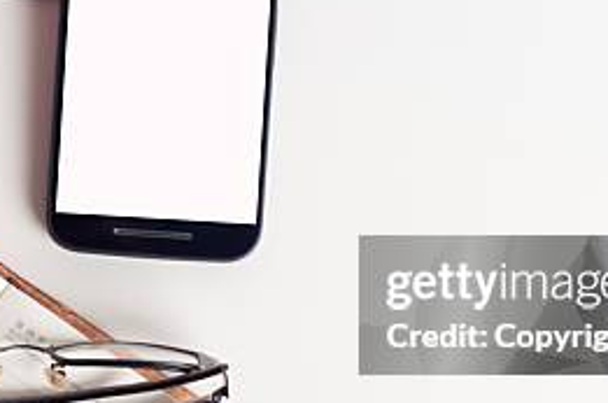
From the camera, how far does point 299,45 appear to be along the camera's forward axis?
75 cm

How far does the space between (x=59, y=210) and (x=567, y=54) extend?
0.84 feet

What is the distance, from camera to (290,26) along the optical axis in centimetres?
75

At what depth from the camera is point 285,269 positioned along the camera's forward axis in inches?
29.5

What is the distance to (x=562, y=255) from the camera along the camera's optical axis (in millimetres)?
768

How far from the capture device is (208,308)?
29.4 inches

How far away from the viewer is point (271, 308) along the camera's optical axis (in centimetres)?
75

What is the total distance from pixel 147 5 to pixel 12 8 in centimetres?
6

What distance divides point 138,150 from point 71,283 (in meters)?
0.07

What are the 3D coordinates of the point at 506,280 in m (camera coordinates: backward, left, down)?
(-0.77, -0.10, 0.04)

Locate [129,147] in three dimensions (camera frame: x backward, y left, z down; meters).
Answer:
(-0.72, 0.08, -0.02)

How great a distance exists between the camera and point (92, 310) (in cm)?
74

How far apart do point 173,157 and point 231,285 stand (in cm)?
7

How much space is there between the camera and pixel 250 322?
2.45ft

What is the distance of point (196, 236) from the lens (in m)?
0.73

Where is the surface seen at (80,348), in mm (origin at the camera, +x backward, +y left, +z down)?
(-719, 103, 68)

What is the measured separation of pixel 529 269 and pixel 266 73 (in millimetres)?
162

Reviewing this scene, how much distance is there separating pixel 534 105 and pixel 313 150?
0.36 feet
